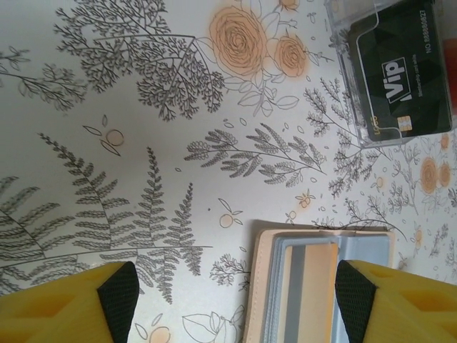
Question: From what the wrist cam shows, up or down to be dead-on the tan folding wallet near (260, 286)? Reply in plain English.
Answer: I'd say down.

Question: How far must you still advance to be level with the tan folding wallet near (260, 286)? (Unit: cm) Reply in plain English.
Answer: The tan folding wallet near (260, 286): 4.7 centimetres.

Question: From the wrist camera, does the tan folding wallet near (260, 286) show up left or right of the gripper? Reply in plain English.
Answer: That's right.

